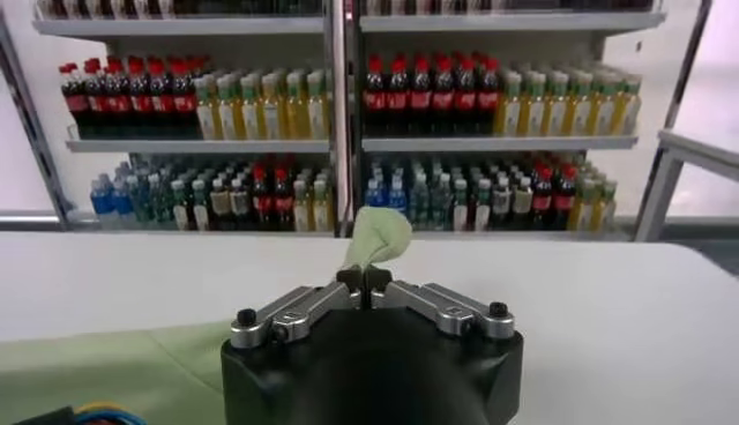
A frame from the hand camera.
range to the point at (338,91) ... 1.05 m
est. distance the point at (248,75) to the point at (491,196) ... 0.89 m
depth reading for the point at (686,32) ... 1.06 m
